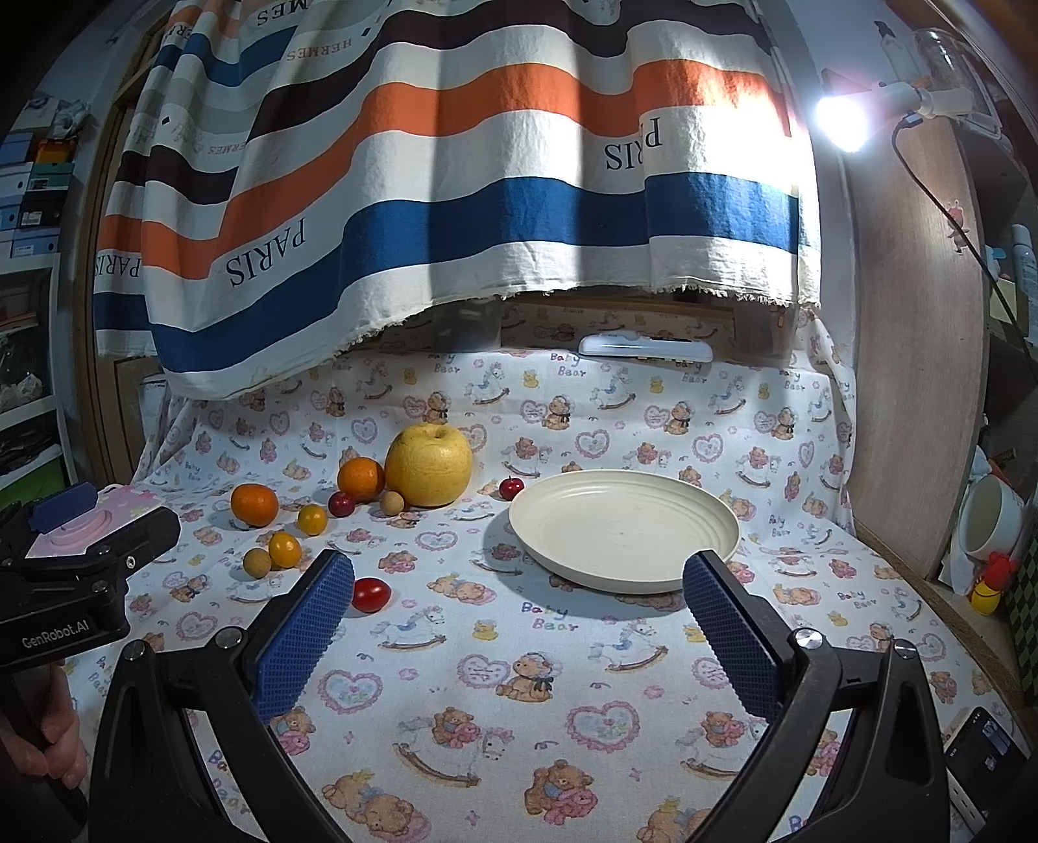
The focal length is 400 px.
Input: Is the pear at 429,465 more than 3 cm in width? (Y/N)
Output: Y
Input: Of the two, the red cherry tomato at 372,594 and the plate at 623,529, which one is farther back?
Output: the plate
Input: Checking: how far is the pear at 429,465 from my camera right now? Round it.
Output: 36 cm
